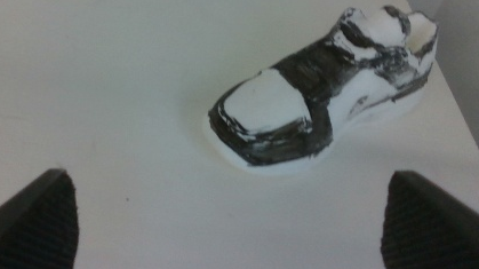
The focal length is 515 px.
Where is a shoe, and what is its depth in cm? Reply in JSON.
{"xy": [326, 91], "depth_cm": 27.9}
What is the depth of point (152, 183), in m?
0.27
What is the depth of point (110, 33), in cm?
36.3
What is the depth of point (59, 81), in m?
0.32
